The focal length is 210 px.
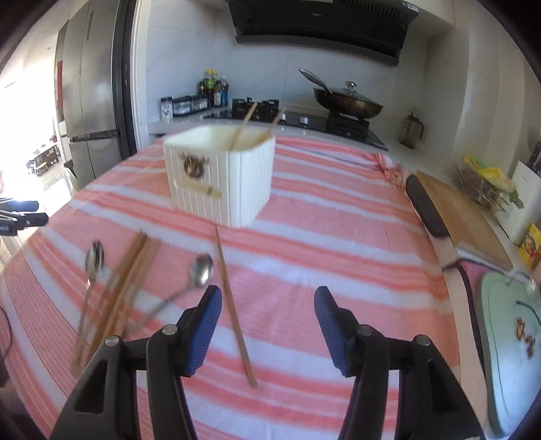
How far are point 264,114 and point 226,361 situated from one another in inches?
36.02

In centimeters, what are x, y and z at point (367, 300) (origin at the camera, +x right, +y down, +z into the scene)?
(12.7, 8.5, 23.2)

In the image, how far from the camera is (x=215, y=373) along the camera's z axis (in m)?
0.161

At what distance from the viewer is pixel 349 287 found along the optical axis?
0.248m

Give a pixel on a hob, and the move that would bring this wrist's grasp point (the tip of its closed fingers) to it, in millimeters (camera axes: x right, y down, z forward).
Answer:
(304, 118), offset (141, -469, 558)

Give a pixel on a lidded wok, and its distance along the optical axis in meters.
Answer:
(348, 102), 0.623 meters

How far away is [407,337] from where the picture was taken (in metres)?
0.188

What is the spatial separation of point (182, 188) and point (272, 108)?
0.752 metres

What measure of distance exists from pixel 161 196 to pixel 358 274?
0.378 m

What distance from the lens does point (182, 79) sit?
0.789 meters

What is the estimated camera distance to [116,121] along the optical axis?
68.2 centimetres

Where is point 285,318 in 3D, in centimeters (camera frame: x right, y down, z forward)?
(2.1, 9.2, 21.4)

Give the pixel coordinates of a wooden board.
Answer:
(463, 220)

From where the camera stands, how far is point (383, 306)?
225mm

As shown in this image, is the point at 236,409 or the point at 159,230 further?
the point at 159,230

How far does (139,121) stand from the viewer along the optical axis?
2.195 feet

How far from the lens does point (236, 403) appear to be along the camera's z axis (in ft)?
0.458

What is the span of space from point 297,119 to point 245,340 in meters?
0.803

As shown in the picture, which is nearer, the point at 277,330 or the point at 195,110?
the point at 277,330

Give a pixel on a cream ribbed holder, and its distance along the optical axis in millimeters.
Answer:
[223, 176], 262 millimeters
